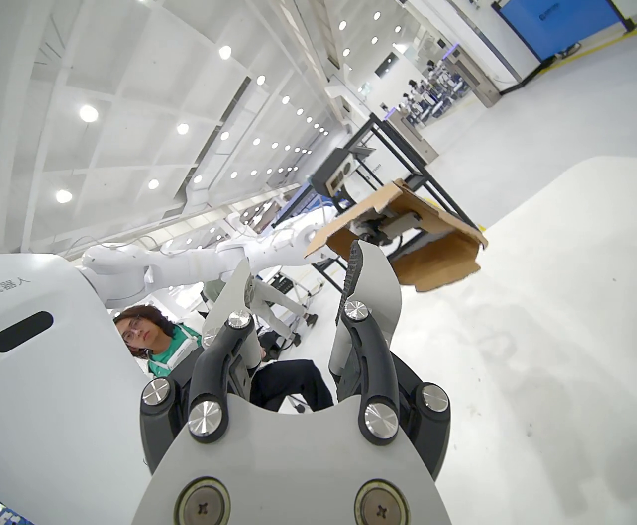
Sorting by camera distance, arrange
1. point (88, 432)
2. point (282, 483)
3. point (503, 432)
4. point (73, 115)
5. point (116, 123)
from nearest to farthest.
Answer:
point (282, 483) → point (503, 432) → point (88, 432) → point (73, 115) → point (116, 123)

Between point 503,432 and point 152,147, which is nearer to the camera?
point 503,432

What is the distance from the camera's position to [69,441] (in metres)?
0.25

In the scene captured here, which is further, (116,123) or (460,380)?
(116,123)

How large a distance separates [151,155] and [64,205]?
1381mm

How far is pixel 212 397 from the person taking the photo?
0.210ft

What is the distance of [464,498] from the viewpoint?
0.706 ft

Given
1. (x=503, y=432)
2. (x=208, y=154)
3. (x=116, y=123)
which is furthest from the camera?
(x=208, y=154)

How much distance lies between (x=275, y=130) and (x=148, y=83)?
2.95 meters

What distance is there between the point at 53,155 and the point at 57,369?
3.82 metres

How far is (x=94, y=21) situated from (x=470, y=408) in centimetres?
385.9

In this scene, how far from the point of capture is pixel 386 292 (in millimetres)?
98

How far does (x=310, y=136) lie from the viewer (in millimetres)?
5821

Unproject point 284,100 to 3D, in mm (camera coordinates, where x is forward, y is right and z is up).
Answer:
(5245, -460, 3365)

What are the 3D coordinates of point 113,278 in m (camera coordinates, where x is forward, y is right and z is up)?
(0.464, -0.371, -0.048)

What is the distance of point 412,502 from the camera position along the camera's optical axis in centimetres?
4.6

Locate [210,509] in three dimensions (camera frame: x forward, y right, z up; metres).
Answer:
(0.046, -0.019, -0.052)

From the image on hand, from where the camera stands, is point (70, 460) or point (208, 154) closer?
point (70, 460)

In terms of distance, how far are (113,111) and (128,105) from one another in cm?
19.6

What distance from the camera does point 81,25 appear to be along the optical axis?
82.02 inches

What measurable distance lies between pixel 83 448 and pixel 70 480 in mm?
33

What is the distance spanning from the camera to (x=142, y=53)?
8.886 ft

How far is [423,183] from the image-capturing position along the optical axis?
1.11 metres
